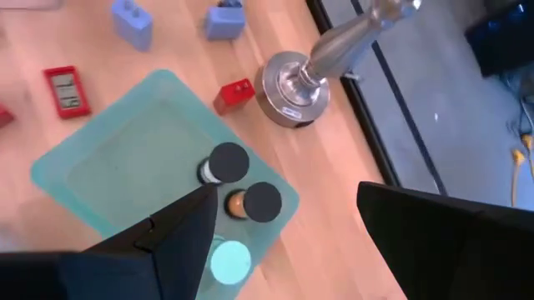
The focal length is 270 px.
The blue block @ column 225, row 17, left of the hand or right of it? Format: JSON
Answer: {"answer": "left"}
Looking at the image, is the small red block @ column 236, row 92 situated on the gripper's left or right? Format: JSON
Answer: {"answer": "left"}
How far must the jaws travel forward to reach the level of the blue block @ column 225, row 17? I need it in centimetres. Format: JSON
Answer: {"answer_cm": 35.6}
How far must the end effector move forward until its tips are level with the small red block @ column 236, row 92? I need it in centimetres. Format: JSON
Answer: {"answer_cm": 28.8}
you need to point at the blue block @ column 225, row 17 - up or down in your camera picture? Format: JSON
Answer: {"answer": "up"}
